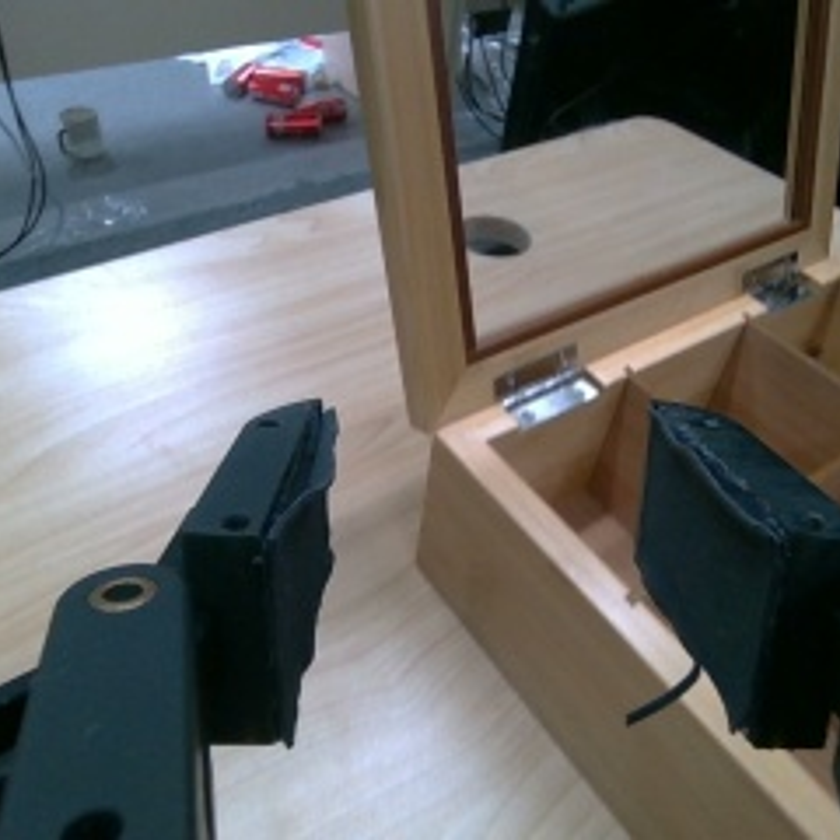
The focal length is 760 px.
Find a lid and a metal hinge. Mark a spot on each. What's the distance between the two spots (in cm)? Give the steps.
Lid: at (565, 271), depth ≈ 28.5 cm
Metal hinge: at (551, 386), depth ≈ 26.7 cm
Offset in the image plane ≈ 4.5 cm
Depth offset = 28.5 - 26.7 = 1.8 cm
Total distance = √(offset in the image plane² + depth offset²) = √(4.5² + 1.8²) = 4.8 cm
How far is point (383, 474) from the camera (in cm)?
32.9
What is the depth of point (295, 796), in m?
0.233
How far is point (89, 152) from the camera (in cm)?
183.2
